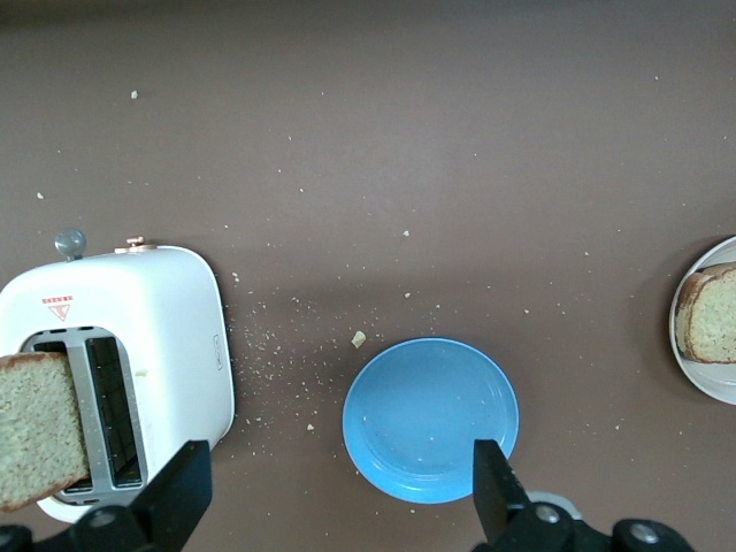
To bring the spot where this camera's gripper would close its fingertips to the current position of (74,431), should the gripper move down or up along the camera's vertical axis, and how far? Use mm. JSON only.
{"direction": "down", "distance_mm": 62}

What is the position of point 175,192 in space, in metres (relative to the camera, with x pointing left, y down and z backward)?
(0.218, -0.098, -0.492)

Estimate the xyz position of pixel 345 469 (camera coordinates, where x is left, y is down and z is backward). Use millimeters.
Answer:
(32, 228, -536)

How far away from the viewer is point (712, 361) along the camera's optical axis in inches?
18.90

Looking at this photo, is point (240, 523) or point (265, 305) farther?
point (240, 523)

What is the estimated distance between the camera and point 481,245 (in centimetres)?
49.8

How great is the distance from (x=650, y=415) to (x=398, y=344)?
316 millimetres

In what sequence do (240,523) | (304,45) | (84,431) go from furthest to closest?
(240,523) → (304,45) → (84,431)

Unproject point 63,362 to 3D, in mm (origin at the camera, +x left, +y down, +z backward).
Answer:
(251, 66, -359)

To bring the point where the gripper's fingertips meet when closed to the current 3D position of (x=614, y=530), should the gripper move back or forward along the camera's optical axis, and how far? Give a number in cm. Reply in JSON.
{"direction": "back", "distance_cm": 6.6}

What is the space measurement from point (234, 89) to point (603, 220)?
0.43 meters

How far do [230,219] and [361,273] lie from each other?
0.518ft

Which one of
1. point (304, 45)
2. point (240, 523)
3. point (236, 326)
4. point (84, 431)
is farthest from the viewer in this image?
point (240, 523)

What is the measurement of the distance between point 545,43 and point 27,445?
590 mm

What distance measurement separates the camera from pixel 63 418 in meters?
0.35

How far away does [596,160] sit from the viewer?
1.586 feet

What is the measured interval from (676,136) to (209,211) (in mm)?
517

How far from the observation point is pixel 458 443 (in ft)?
1.72

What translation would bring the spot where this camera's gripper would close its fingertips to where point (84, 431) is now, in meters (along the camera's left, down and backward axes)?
(0.226, 0.062, -0.199)

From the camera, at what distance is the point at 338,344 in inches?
20.26

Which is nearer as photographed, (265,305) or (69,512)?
(69,512)

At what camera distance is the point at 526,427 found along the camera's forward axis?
52.7 centimetres

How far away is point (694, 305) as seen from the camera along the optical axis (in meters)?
0.46

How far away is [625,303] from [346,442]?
1.162ft

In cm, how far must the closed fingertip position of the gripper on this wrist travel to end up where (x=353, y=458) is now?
37.0

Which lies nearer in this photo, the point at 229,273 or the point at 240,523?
the point at 229,273

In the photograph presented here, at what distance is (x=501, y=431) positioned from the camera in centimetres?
51.2
